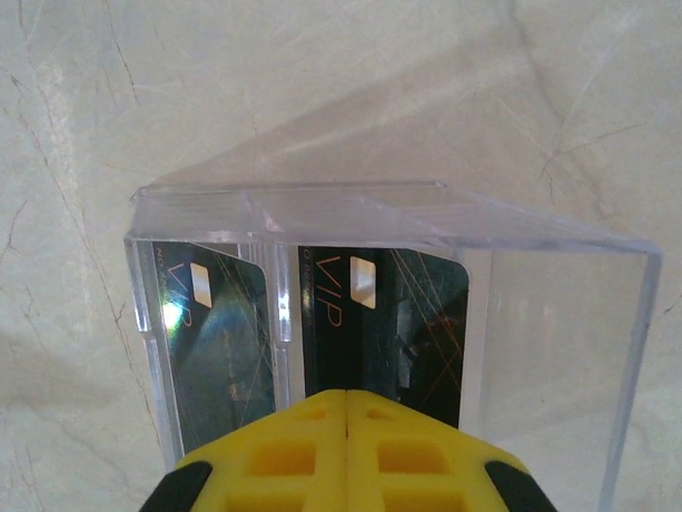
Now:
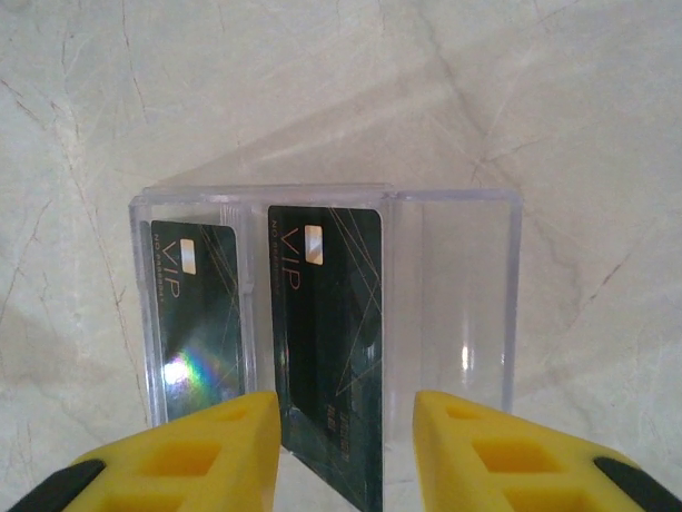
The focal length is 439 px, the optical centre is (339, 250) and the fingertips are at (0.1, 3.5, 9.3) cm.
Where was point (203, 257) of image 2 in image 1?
[220, 289]
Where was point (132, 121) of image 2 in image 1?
[120, 103]
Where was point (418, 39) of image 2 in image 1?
out of view
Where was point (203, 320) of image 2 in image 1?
[221, 355]
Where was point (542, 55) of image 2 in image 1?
[647, 14]
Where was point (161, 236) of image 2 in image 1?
[165, 252]
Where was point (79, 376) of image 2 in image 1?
[79, 398]
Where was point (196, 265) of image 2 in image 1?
[212, 297]
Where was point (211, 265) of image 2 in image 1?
[231, 299]
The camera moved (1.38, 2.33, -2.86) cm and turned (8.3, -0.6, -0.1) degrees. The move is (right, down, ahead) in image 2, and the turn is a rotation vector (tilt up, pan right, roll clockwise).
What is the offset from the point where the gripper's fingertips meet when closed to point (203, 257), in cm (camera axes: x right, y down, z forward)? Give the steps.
Same point in image 1: (220, 289)
Lens distortion: small
With the camera's turn undone = (220, 289) rotated by (-8.3, 0.6, 0.1) degrees = (222, 354)
Disparity in y = 354 − 257 = 97 px
Pixels from centre = 354 − 250 = 104 px
Depth = (focal length × move down − pixels from centre × move ahead) / disparity = (439 × 2.33 − 104 × (-2.86)) / 97 = (1022.87 − (-297.44)) / 97 = 1320.31 / 97 = 13.6 cm
Right of the camera = (x − centre x) × depth / focal length = (203 − 339) × 13.6 / 439 = -4.2 cm
Down from the camera = (y − centre y) × depth / focal length = (257 − 250) × 13.6 / 439 = 0.2 cm
From the fingertips = (right, down, depth) − fingertips = (-4.2, 0.2, 13.6) − (0.1, 3.5, 9.3) = (-4.3, -3.3, 4.3) cm
Between the fingers? no
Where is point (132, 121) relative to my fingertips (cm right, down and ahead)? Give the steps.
Same point in image 1: (120, 103)
Lens distortion: small
With the camera's turn undone = (120, 103) rotated by (-8.3, 0.6, 0.1) degrees = (134, 171)
Disparity in y = 171 − 121 = 50 px
Pixels from centre = 171 − 250 = -79 px
Depth = (focal length × move down − pixels from centre × move ahead) / disparity = (439 × 2.33 − (-79) × (-2.86)) / 50 = (1022.87 − 225.94) / 50 = 796.93 / 50 = 15.9 cm
Right of the camera = (x − centre x) × depth / focal length = (132 − 339) × 15.9 / 439 = -7.5 cm
Down from the camera = (y − centre y) × depth / focal length = (121 − 250) × 15.9 / 439 = -4.7 cm
From the fingertips = (right, down, depth) − fingertips = (-7.5, -4.7, 15.9) − (0.1, 3.5, 9.3) = (-7.6, -8.2, 6.6) cm
Between the fingers? no
